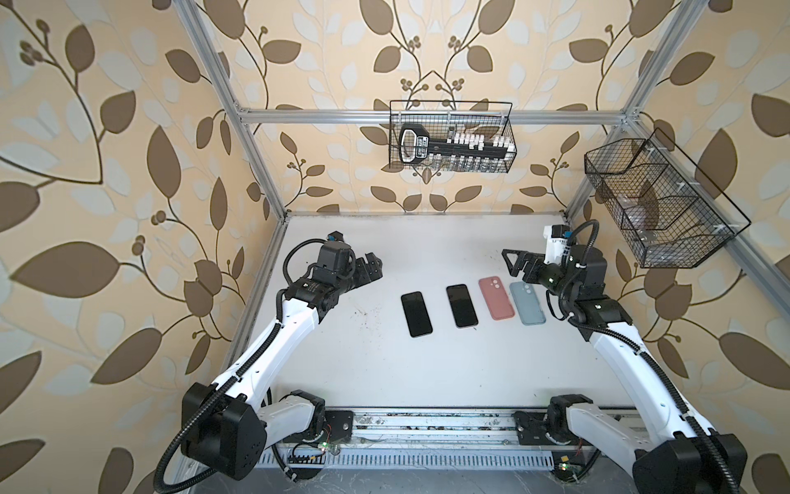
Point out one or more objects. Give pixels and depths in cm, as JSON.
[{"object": "phone in pink case", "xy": [464, 314], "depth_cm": 94.7}, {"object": "aluminium cage frame", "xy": [243, 118], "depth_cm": 93.8}, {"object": "black white tool in basket", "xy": [415, 145], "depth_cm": 85.2}, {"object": "side wire basket", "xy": [670, 215], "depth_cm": 74.0}, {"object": "aluminium front rail", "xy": [384, 437], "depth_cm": 74.1}, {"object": "back wire basket", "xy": [446, 135], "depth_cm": 82.2}]
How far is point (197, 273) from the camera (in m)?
0.79
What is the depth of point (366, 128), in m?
0.99
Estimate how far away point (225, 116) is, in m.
0.92
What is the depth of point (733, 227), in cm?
61.8
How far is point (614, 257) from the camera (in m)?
1.01
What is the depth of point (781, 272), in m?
0.55
